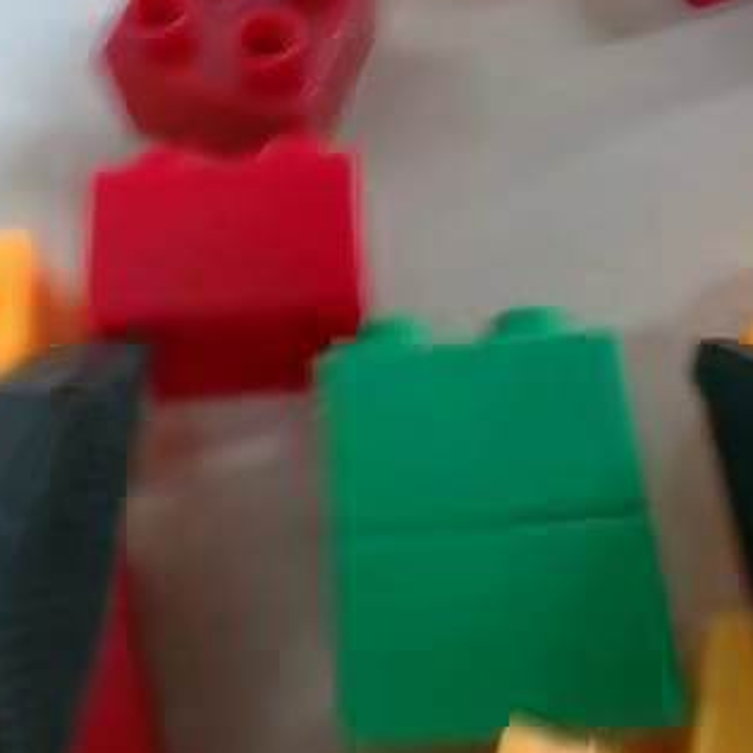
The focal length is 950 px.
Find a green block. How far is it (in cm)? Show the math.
Position in the image: (469, 629)
Opposite edges: (339, 646), (668, 618)
Size in the image = √((668 − 339)² + (646 − 618)²) = 330 px
True size ≈ 3.0 cm
Distance from the camera = focal length × true size ÷ size in the image = 950 × 3.0 ÷ 330 = 8.6 cm
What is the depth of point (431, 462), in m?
0.094
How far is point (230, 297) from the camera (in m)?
0.102
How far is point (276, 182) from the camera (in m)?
0.107
